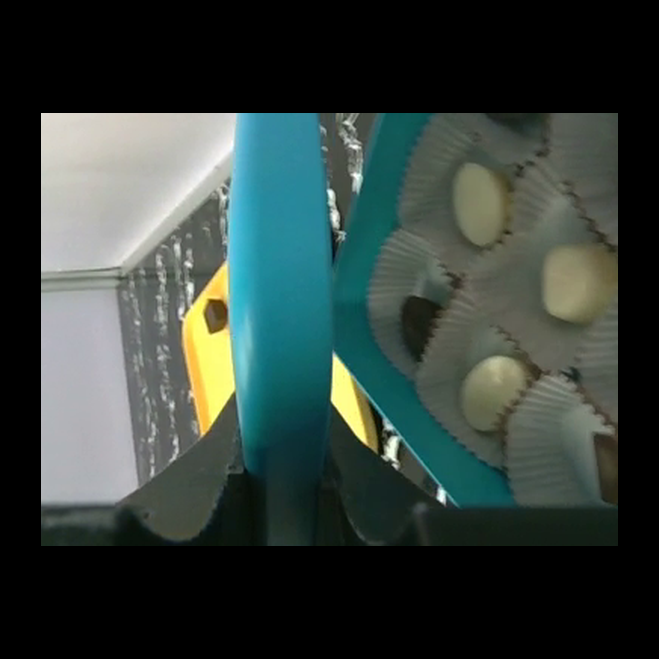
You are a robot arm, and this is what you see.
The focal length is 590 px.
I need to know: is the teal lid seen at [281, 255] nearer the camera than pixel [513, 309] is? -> yes
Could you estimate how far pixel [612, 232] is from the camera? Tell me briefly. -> Depth: 8.6 in.
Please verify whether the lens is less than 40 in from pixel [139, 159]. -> yes
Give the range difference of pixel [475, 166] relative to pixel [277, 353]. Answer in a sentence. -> The gap is 8.0 in.
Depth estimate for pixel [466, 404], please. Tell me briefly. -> Depth: 11.4 in.
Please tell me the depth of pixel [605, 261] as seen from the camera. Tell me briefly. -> Around 8.9 in.
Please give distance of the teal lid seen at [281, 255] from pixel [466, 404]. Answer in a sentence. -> It comes to 9.3 in.
